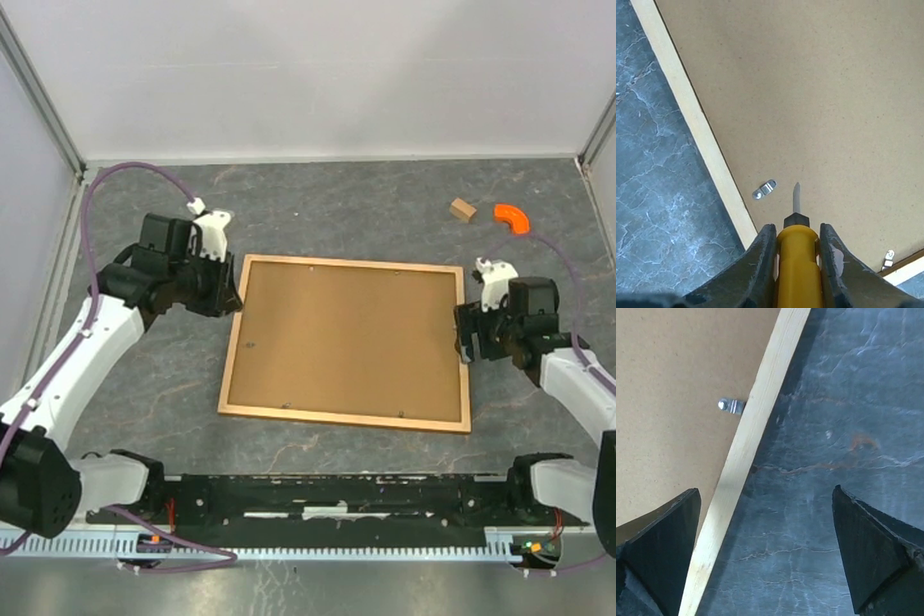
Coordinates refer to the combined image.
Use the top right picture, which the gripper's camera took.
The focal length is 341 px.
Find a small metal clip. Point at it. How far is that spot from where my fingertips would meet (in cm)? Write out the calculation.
Where the fingertips would meet: pixel (798, 231), depth: about 14.9 cm
Small metal clip: pixel (764, 190), depth: about 28.7 cm
Ahead = object depth - fingertip depth = 28.7 - 14.9 = 13.8 cm
Right of the fingertips: about -3.0 cm
Down from the fingertips: about -1.8 cm
Straight-line distance = sqrt(ahead^2 + right^2 + down^2) = sqrt(13.8^2 + (-3.0)^2 + (-1.8)^2) = 14.2 cm
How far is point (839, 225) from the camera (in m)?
0.310
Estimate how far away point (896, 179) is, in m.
0.318
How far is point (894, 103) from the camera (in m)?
0.305
